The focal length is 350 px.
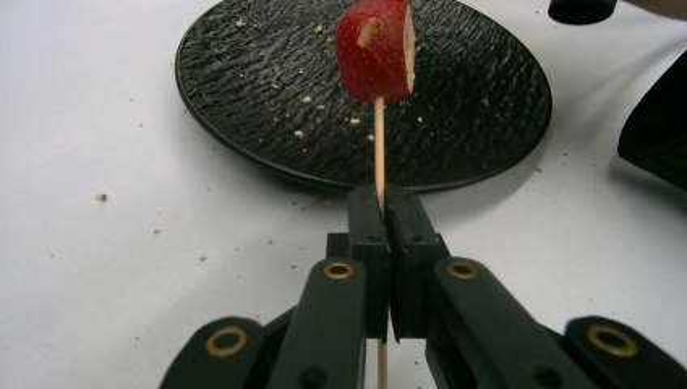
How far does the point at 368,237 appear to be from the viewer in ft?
0.26

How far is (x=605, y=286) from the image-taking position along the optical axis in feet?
0.48

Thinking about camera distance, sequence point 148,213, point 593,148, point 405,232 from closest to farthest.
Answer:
point 405,232 → point 148,213 → point 593,148

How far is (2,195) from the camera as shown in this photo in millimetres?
150

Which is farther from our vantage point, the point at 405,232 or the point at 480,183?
the point at 480,183

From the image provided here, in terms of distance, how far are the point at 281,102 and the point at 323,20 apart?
0.311 ft

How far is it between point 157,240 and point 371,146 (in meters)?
0.10

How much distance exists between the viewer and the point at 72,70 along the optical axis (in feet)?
0.68

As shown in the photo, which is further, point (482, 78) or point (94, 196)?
point (482, 78)

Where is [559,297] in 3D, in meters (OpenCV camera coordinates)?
(0.088, 0.042, 0.142)

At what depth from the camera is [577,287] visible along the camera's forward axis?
0.14 m

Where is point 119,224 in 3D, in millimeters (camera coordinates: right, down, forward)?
(-94, 12, 146)

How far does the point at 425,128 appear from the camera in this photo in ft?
0.60

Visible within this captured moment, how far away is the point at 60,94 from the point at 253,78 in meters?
0.11

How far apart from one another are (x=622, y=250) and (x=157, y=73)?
10.38 inches

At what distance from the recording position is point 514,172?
18.4 cm

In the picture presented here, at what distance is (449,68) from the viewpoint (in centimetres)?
22.3
